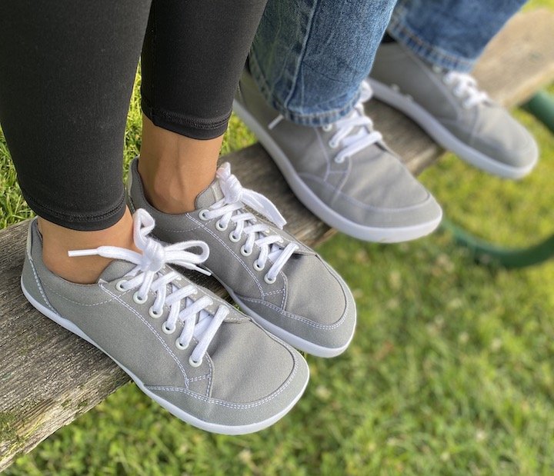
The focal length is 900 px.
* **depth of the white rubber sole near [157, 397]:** 26.7in
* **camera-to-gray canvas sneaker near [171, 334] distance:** 26.7in
